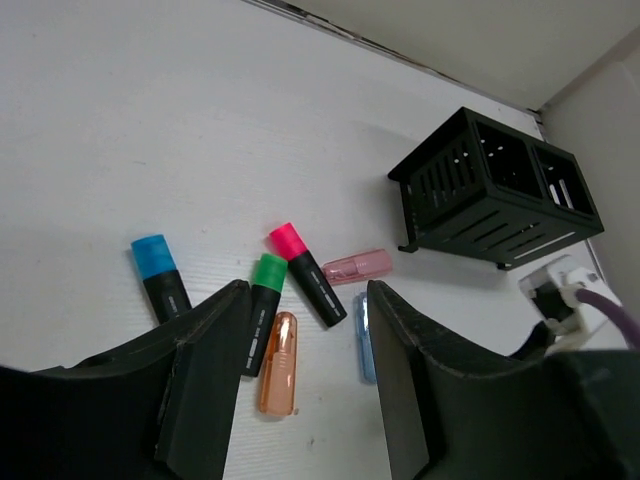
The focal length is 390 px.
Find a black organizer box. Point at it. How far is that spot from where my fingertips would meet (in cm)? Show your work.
Where the fingertips would meet: at (307, 288), depth ≈ 14.9 cm
Black organizer box: at (492, 194), depth ≈ 35.2 cm
Forward = object depth - fingertip depth = 35.2 - 14.9 = 20.3 cm
Right of the fingertips ≈ 15.9 cm
Down from the fingertips ≈ -6.2 cm
Total distance = sqrt(forward^2 + right^2 + down^2) = sqrt(20.3^2 + 15.9^2 + (-6.2)^2) = 26.5 cm
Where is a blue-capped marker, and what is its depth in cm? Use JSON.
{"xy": [156, 267], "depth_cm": 29.6}
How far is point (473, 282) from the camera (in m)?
0.49
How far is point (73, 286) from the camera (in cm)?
27.8
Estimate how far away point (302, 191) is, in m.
0.41
